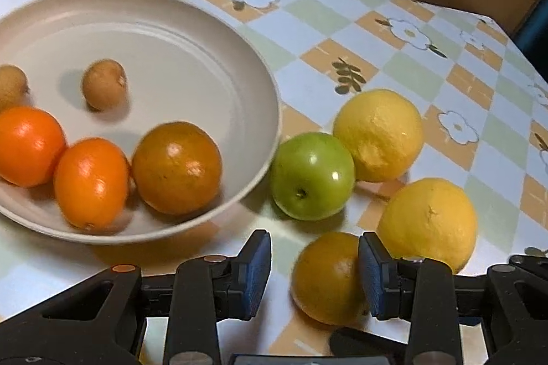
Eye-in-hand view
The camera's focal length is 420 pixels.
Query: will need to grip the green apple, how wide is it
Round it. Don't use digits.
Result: four centimetres
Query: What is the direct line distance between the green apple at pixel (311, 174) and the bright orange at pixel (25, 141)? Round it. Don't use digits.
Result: fourteen centimetres
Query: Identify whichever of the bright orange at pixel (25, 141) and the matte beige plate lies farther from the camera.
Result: the matte beige plate
